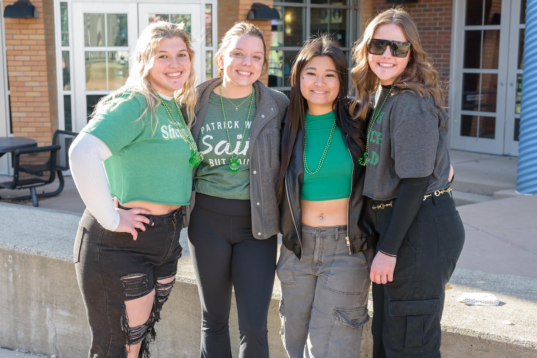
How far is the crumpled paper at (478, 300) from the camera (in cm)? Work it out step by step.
Edge pixels: (457, 300), (499, 301)
Real size ≈ 22.1 cm
Size in pixels = √((499 − 457)² + (301 − 300)²) = 42 px
Focal length ≈ 580 px
Distance = focal length × real size / size in pixels = 580 × 22.1 / 42 = 305.2 cm
